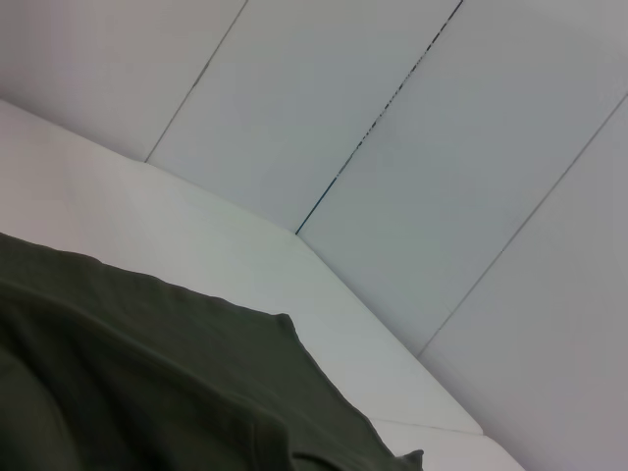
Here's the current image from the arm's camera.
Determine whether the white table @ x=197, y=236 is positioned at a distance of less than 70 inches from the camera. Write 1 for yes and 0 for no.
1
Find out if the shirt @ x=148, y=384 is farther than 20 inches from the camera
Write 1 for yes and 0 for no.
0
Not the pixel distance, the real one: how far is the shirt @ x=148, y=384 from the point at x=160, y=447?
~2.3 inches.
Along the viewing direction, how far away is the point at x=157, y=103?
~38.1 inches.
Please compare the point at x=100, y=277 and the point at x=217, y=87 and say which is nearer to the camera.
The point at x=100, y=277.
